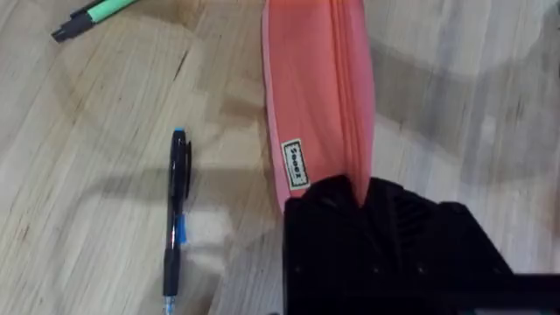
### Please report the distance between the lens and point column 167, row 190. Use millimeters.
257 mm

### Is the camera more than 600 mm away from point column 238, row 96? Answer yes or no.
no

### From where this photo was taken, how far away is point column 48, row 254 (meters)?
0.235 m

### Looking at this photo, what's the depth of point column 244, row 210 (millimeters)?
266 mm

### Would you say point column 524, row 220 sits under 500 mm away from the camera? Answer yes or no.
yes

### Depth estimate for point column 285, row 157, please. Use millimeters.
219 mm

